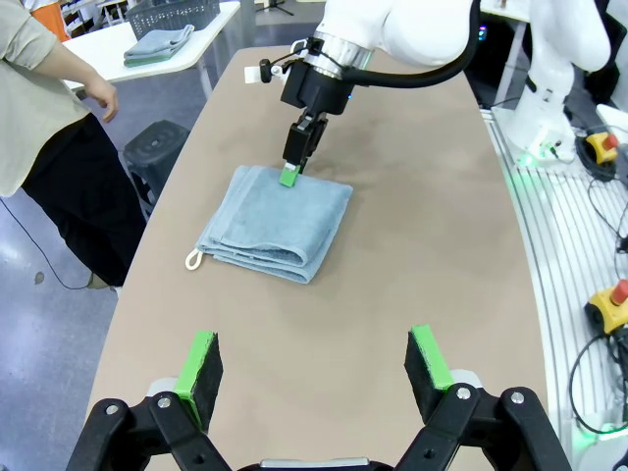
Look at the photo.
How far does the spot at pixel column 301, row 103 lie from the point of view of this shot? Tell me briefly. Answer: Measured from the camera, the spot at pixel column 301, row 103 is 47 centimeters away.
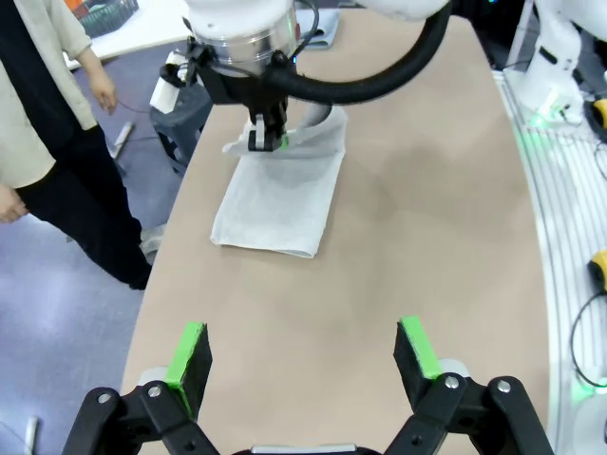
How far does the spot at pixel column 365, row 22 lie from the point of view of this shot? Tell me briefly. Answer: Measured from the camera, the spot at pixel column 365, row 22 is 77 centimeters away.
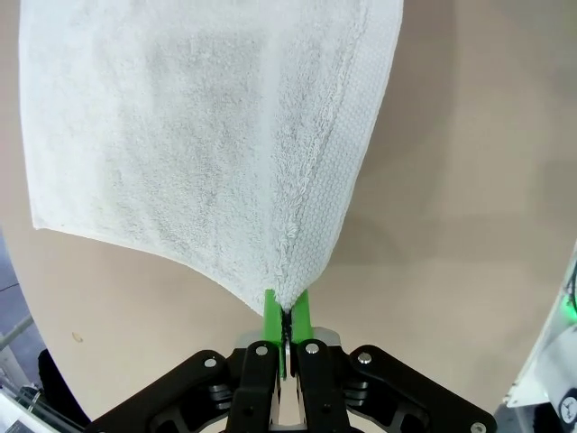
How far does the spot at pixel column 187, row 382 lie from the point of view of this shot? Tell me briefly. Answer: Measured from the camera, the spot at pixel column 187, row 382 is 9 centimeters away.
